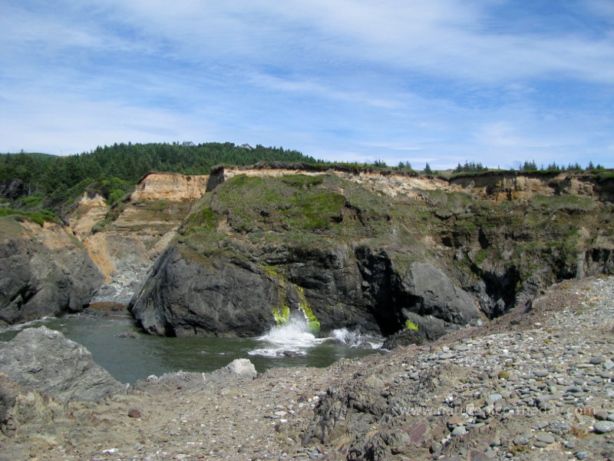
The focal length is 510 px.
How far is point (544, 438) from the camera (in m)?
8.961
